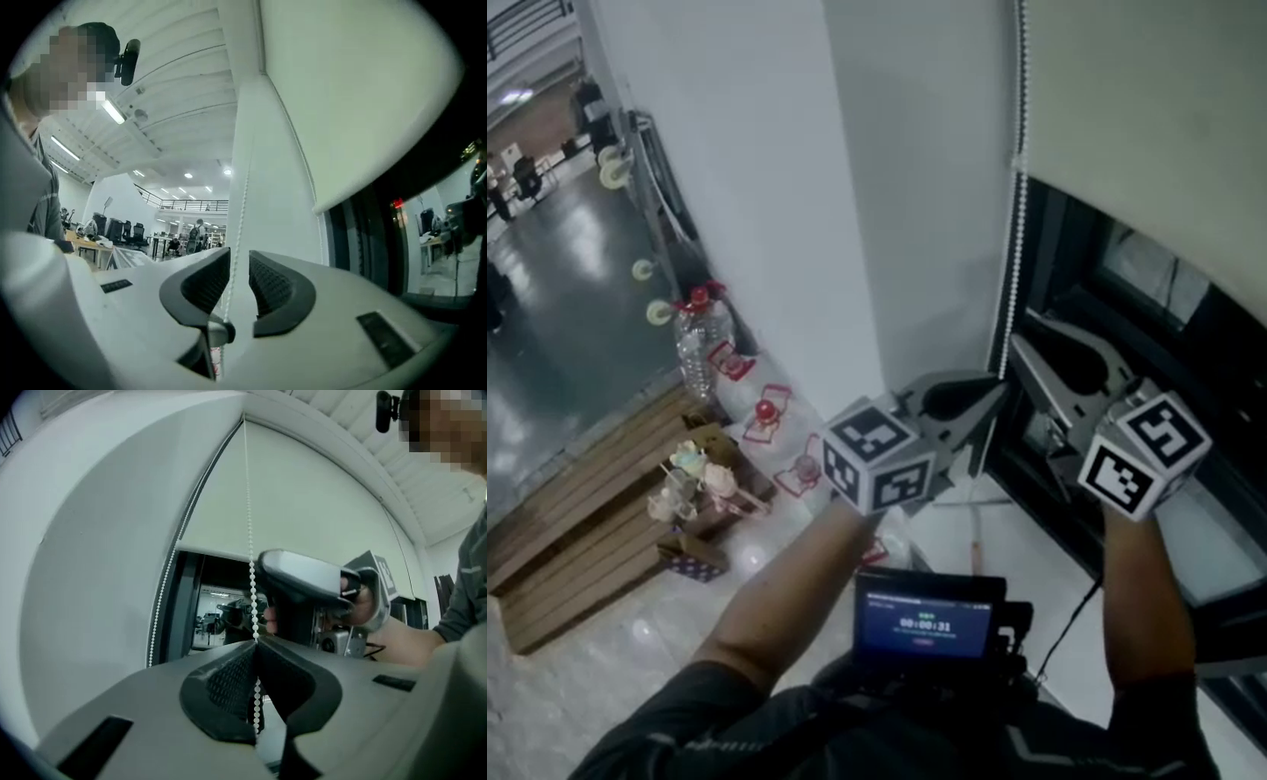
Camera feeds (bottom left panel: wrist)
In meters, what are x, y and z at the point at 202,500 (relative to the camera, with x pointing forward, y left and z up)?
(0.292, 0.109, 0.211)

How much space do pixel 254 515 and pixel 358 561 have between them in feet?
0.88

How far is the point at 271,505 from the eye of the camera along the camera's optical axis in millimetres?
343

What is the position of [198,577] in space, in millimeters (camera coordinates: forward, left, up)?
(324, 113, 17)

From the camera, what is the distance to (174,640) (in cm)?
27.4

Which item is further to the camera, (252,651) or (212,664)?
(252,651)

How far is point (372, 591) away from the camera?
4.28 inches

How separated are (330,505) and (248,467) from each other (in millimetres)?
373

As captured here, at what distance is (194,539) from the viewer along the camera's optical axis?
26.5 cm

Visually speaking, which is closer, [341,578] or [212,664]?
[212,664]

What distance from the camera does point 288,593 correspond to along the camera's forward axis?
0.434ft

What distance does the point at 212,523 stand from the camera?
0.28m

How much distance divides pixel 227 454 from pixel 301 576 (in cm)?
56.7

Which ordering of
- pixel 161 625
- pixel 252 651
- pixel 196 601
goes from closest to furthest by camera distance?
pixel 252 651, pixel 161 625, pixel 196 601

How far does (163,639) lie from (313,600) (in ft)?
0.97

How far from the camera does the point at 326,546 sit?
35.8 cm

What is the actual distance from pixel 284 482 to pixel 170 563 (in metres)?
0.47

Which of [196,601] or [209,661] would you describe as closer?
[209,661]

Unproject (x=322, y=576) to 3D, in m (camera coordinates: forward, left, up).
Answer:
(0.110, -0.073, 0.007)

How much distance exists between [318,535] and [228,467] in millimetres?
377

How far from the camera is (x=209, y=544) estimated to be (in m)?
0.27

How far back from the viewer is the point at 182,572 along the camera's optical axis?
1.019 ft

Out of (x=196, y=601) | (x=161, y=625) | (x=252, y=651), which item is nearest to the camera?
(x=252, y=651)
